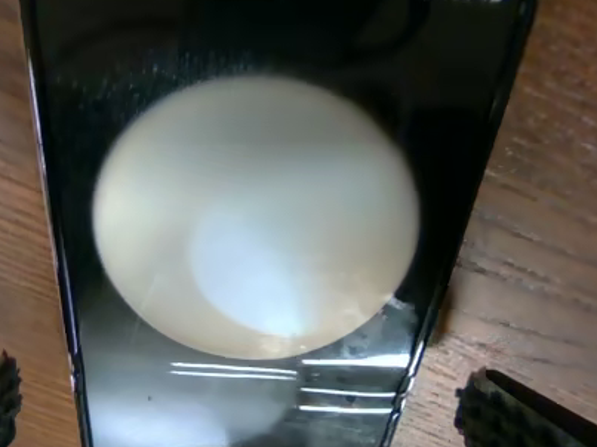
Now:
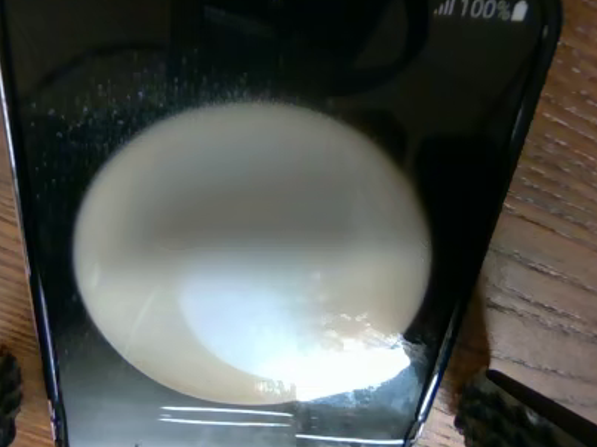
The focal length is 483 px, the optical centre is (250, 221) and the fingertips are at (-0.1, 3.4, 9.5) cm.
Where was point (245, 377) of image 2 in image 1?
[250, 332]
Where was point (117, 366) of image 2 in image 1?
[132, 322]
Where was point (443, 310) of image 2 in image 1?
[430, 273]
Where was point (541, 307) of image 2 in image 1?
[524, 271]
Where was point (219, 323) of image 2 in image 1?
[225, 282]
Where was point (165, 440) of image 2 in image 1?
[175, 392]
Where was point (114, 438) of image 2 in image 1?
[128, 391]
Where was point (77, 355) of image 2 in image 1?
[94, 310]
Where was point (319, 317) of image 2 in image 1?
[315, 276]
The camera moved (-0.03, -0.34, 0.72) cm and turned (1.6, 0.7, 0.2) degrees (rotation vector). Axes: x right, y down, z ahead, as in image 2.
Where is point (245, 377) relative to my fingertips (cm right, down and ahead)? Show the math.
In image 1: (250, 332)
Lens distortion: small
Without the rotation = (250, 332) rotated by (-1.6, -0.7, -0.2) degrees = (244, 346)
Shift in y = 346 - 377 = -31 px
Pixels from centre = 346 - 221 = 125 px
Depth = (focal length × move down - pixels from centre × move ahead) / shift = (483 × (-0.34) - 125 × 0.72) / (-31) = (-164.22 - 90) / (-31) = -254.22 / (-31) = 8.2 cm
Right of the camera = (x - centre x) × depth / focal length = (245 - 250) × 8.2 / 483 = -0.1 cm
Down from the camera = (y - centre y) × depth / focal length = (377 - 221) × 8.2 / 483 = 2.6 cm
From the fingertips = (right, down, depth) - fingertips = (-0.1, 2.6, 8.2) - (-0.1, 3.4, 9.5) = (0.0, -0.8, -1.3) cm
Would closing now pinch that exact spot? maybe
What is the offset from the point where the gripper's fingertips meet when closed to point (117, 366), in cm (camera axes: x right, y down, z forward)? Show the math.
In image 1: (132, 322)
Lens distortion: small
Without the rotation = (132, 322) rotated by (-1.6, -0.7, -0.2) degrees = (125, 337)
Shift in y = 337 - 366 = -29 px
Pixels from centre = 337 - 221 = 116 px
Depth = (focal length × move down - pixels from centre × move ahead) / shift = (483 × (-0.34) - 116 × 0.72) / (-29) = (-164.22 - 83.52) / (-29) = -247.74 / (-29) = 8.5 cm
Right of the camera = (x - centre x) × depth / focal length = (117 - 250) × 8.5 / 483 = -2.3 cm
Down from the camera = (y - centre y) × depth / focal length = (366 - 221) × 8.5 / 483 = 2.6 cm
From the fingertips = (right, down, depth) - fingertips = (-2.3, 2.6, 8.5) - (-0.1, 3.4, 9.5) = (-2.2, -0.8, -1.0) cm
Would closing now pinch that exact spot? maybe
